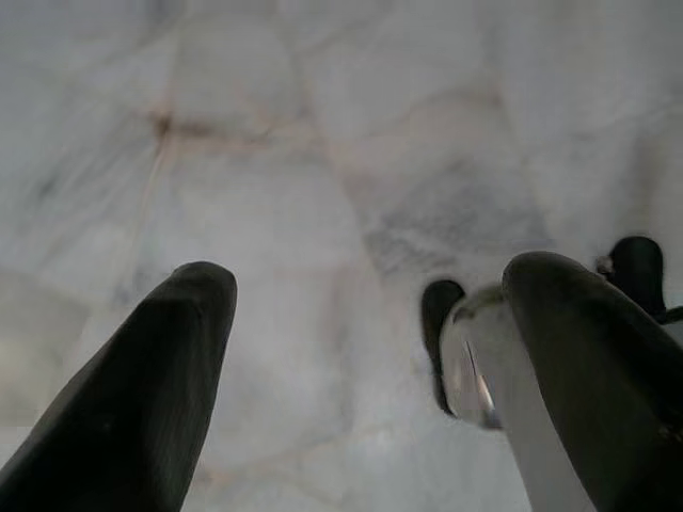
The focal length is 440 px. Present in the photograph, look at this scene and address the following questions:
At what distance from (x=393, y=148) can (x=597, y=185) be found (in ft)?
0.92

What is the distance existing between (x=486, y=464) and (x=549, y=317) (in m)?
0.63

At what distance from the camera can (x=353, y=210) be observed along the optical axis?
62.1cm

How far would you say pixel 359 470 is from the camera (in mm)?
642

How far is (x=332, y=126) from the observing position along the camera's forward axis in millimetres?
619

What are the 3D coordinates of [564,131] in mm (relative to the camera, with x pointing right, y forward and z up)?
(296, 583, 167)

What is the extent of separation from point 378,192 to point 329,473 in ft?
1.39

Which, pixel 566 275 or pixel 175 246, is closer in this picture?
pixel 566 275

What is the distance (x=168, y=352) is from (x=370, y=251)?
1.837 ft

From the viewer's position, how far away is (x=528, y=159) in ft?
1.94

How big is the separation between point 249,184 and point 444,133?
28.9 cm

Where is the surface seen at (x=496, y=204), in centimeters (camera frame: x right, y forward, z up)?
(20.9, 59.8, 7.0)

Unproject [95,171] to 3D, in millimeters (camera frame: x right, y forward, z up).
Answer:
(-384, 661, 129)

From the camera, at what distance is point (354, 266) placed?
626 mm

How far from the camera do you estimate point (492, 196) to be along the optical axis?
0.60 meters

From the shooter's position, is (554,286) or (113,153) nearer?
(554,286)

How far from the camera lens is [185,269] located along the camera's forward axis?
95 mm

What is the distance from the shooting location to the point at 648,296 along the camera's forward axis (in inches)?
22.02

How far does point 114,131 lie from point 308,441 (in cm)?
55.7

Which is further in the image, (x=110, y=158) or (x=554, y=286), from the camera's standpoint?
(x=110, y=158)

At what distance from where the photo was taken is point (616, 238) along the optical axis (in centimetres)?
58.1
